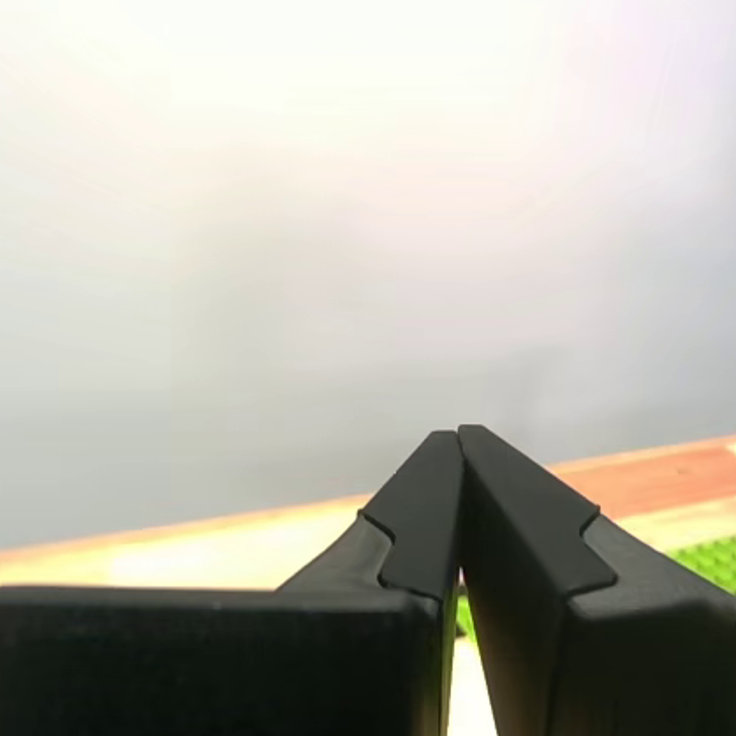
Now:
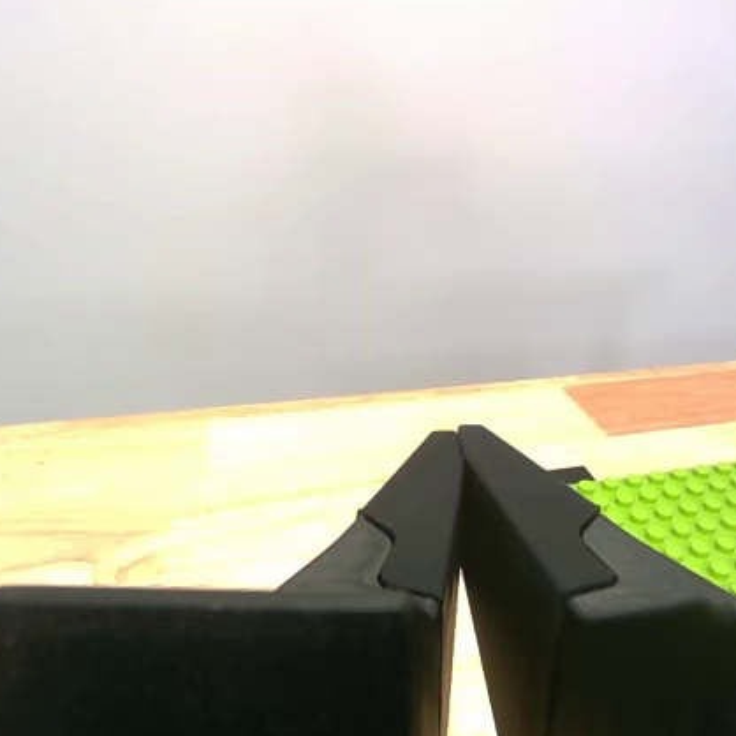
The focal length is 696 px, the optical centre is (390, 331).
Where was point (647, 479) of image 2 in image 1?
hidden
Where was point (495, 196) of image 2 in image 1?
[400, 289]
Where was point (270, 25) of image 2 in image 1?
[176, 132]
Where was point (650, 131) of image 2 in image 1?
[542, 226]
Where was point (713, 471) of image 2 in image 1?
hidden
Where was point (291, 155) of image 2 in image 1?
[198, 255]
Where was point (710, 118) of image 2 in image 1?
[595, 214]
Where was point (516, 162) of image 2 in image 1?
[419, 257]
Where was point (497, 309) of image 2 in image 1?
[406, 397]
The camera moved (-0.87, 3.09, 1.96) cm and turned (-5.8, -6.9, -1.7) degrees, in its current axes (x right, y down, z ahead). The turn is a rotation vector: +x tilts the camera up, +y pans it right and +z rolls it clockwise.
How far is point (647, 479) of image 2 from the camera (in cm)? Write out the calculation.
Match in image 1: hidden, so can't triangulate
Depth by eye ≈ 42.4 cm
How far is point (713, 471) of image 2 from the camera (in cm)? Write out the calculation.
Match in image 1: hidden, so can't triangulate
Depth by eye ≈ 43.6 cm
